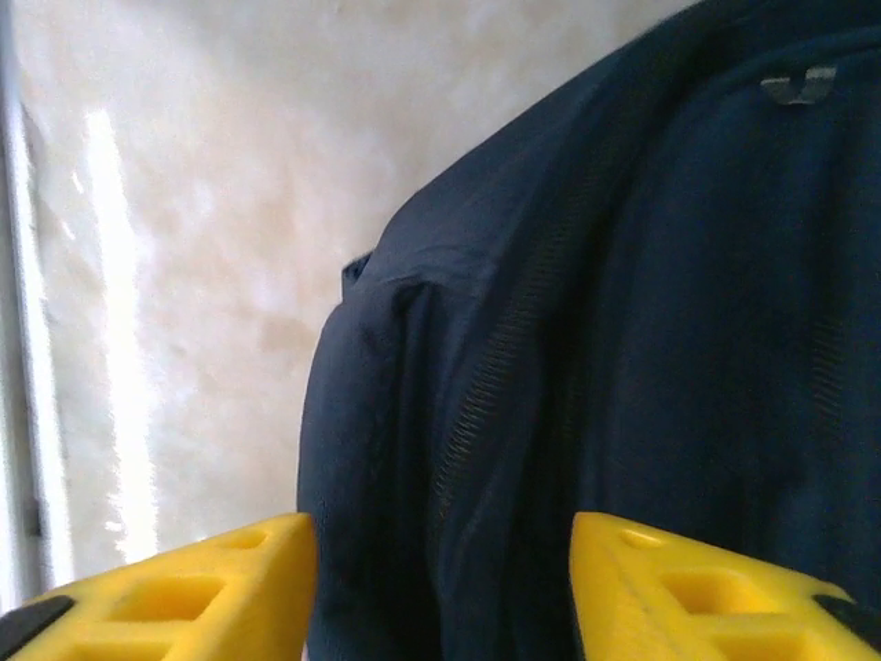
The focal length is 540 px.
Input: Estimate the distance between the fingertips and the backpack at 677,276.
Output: 2.7 inches
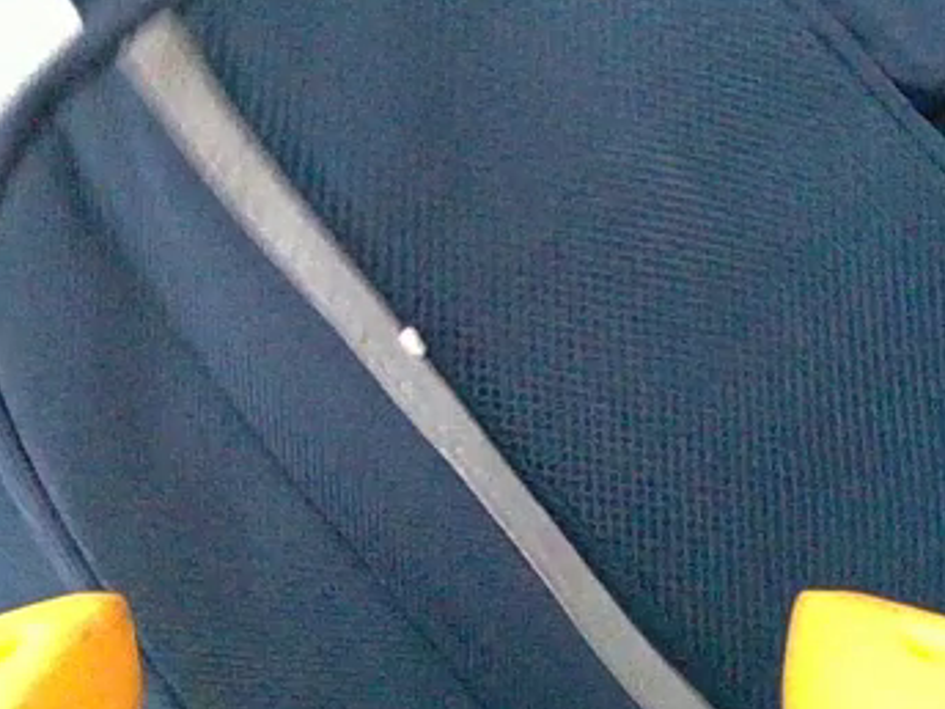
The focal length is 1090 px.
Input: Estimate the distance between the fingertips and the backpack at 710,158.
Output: 4.9 inches
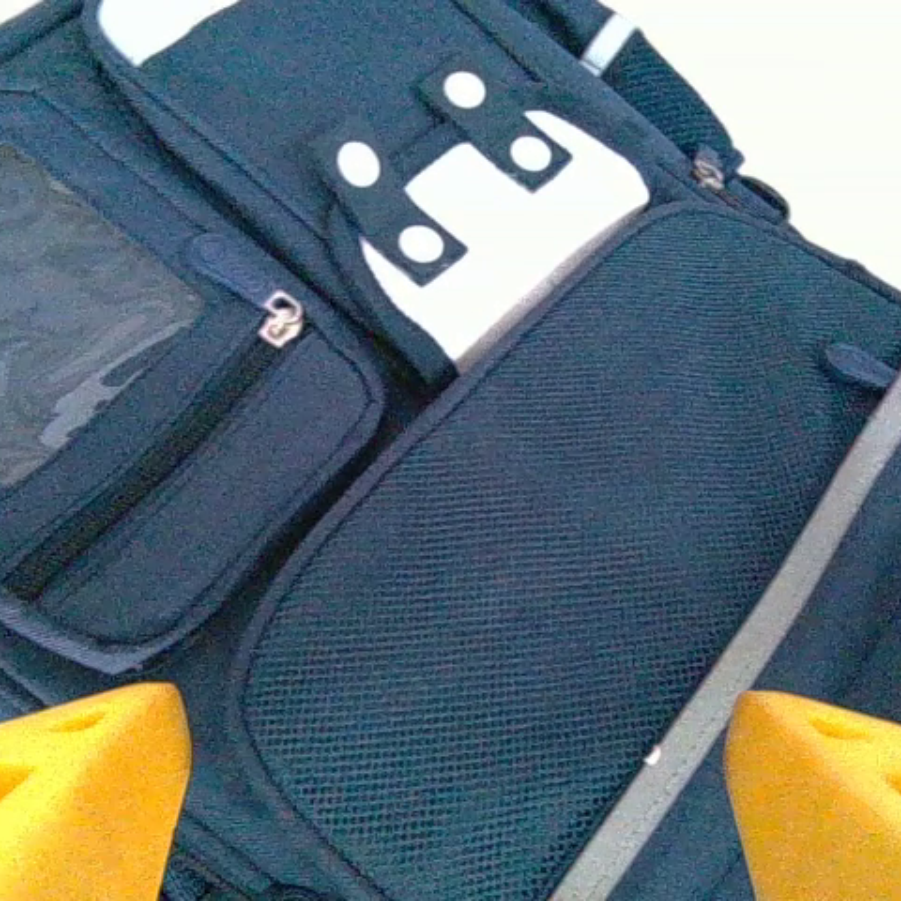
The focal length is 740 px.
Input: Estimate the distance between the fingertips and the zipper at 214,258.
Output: 7.2 inches
